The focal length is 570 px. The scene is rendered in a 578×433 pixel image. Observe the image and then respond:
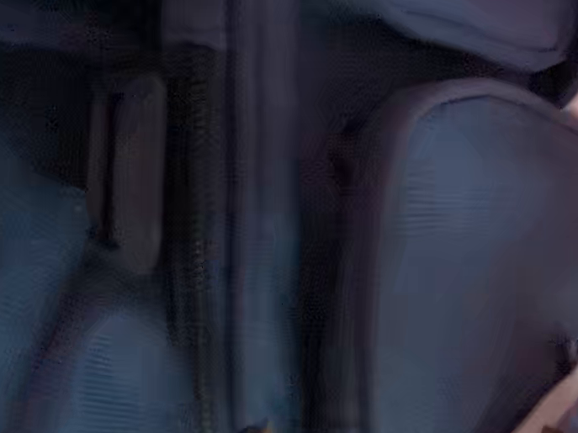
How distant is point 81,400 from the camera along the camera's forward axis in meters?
0.137

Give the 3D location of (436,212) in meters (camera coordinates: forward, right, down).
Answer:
(0.136, 0.036, -0.001)

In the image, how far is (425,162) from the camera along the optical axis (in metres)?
0.127

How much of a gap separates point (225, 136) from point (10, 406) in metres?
0.069

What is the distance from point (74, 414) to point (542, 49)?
0.507 feet

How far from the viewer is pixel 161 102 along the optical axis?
0.361 ft

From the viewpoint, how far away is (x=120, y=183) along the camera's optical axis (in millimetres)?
120

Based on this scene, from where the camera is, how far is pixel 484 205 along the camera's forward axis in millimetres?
152

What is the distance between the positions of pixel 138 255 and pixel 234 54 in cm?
4.1

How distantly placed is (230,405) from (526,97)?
0.369ft

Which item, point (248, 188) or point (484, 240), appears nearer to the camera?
point (248, 188)

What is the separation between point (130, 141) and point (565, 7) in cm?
14.5

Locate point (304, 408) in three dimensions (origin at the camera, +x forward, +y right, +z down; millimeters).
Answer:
(128, 4, 38)

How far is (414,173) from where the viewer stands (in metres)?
0.126

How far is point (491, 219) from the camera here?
157mm

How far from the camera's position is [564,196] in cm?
19.7

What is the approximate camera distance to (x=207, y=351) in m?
0.116

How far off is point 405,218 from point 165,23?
0.205ft

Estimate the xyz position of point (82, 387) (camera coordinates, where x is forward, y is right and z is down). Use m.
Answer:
(0.137, -0.042, 0.033)
